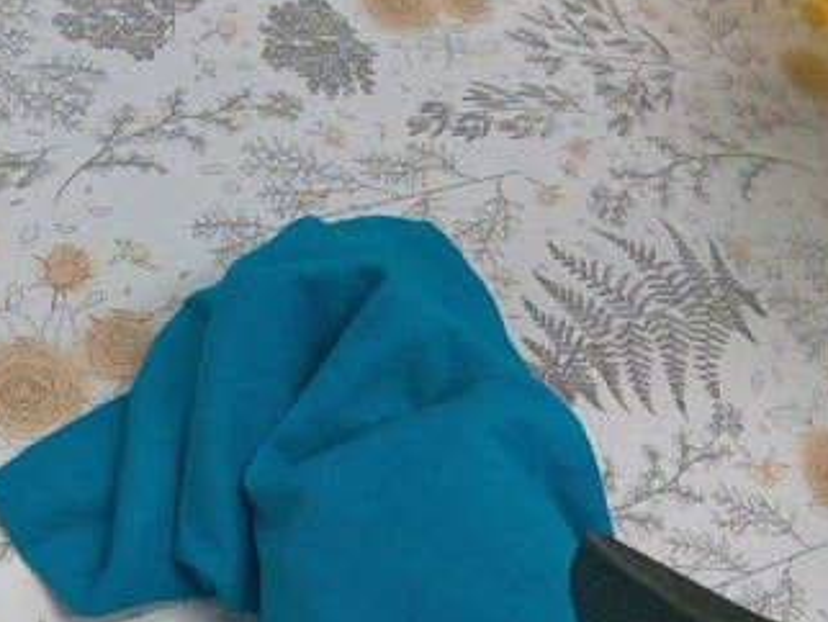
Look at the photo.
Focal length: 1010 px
what side of the gripper is the teal cloth at (x=335, y=456) on, horizontally speaking, in this image?
A: left B: right

B

Would a 53 millimetres advance of the gripper push its fingertips past the spot where they're even with the teal cloth at (x=335, y=456)?
A: No B: Yes

A

